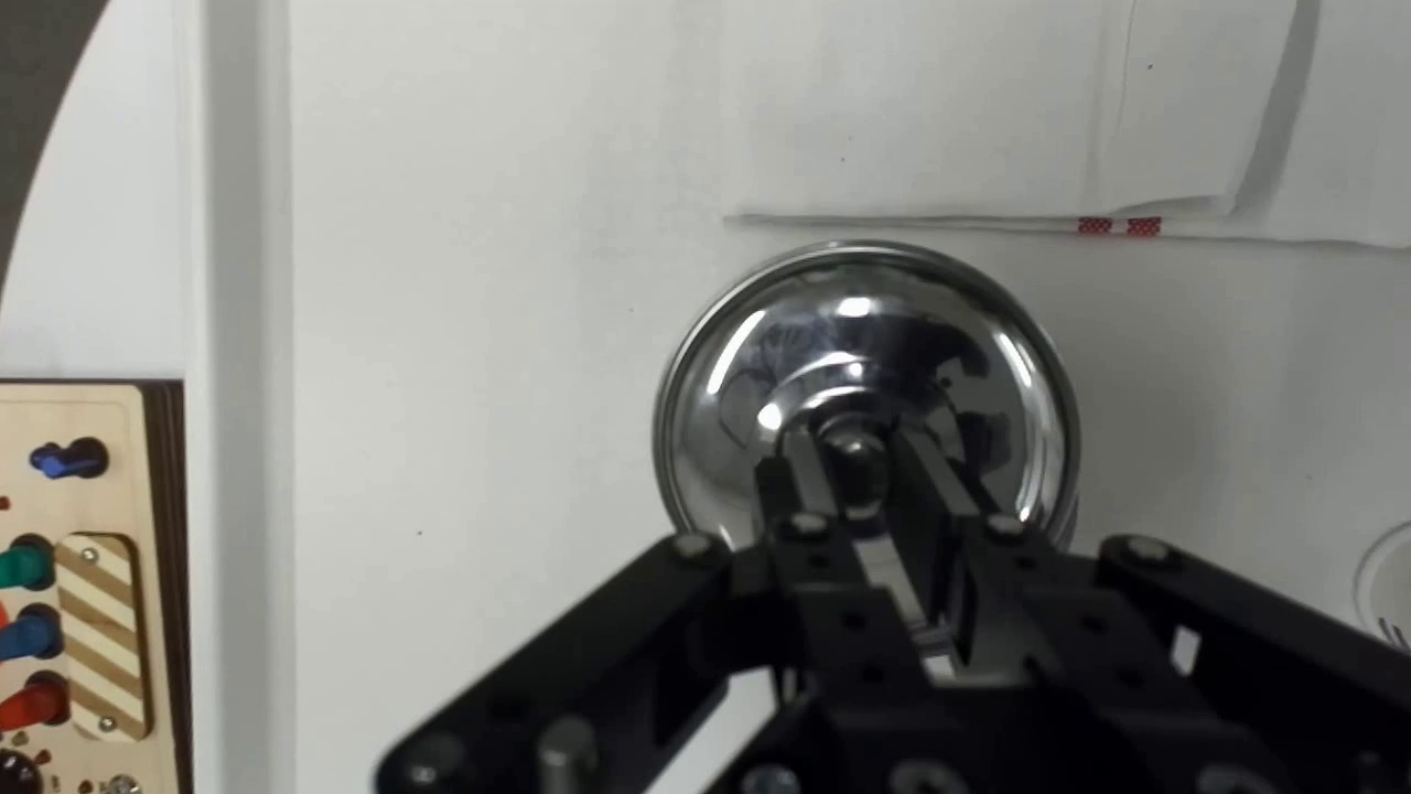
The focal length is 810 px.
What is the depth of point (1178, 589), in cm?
11.3
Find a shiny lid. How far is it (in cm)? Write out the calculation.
Pixel: (869, 323)
Endpoints: (658, 396), (1071, 390)
Size in the image = √((1071 - 658)² + (396 - 390)²) = 413 px
True size ≈ 9.5 cm
Depth = focal length × true size / size in the image = 810 × 9.5 / 413 = 18.6 cm
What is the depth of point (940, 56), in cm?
25.5
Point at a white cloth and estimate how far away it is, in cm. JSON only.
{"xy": [1016, 114], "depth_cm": 25.3}
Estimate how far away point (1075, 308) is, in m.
0.267
